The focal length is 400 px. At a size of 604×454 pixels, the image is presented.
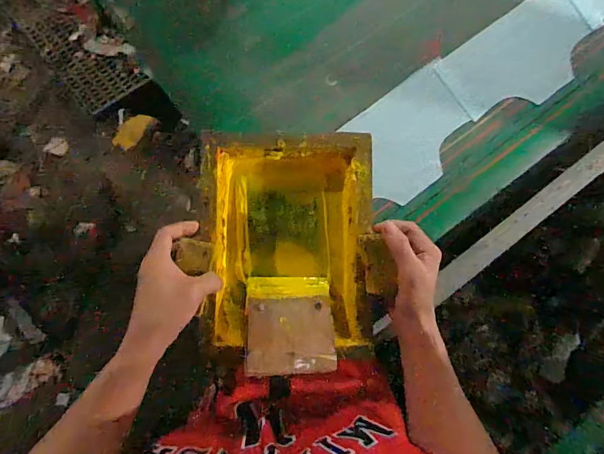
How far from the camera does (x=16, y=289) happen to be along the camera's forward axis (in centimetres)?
117.9

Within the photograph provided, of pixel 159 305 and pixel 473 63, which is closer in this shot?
pixel 159 305

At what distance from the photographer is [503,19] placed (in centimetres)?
64.7

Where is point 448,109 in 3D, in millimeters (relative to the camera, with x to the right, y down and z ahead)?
(232, -186, 626)

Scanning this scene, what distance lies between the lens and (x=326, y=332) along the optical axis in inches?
18.40

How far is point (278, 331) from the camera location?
462mm

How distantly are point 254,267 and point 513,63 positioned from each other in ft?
1.748

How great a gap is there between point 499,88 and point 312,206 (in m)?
0.383

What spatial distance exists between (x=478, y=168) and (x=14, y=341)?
4.295 feet

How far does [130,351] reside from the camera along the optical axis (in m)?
0.408

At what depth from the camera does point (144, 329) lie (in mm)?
413

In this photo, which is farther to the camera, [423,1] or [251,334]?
[423,1]

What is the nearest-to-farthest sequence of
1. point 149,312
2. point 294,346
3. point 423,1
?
point 149,312
point 294,346
point 423,1

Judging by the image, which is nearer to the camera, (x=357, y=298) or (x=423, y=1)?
(x=357, y=298)

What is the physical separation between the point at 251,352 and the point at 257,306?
0.174ft

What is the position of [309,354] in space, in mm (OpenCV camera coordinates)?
(9, 143, 452)

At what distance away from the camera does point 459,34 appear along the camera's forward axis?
0.629m

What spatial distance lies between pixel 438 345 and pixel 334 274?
146 millimetres

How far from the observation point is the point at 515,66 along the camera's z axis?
64.4 cm

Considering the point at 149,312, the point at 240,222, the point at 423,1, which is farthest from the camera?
the point at 423,1

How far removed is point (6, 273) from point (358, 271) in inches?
46.20

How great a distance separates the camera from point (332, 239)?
51.6cm

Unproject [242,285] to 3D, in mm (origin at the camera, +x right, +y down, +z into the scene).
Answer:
(-75, 73, 502)
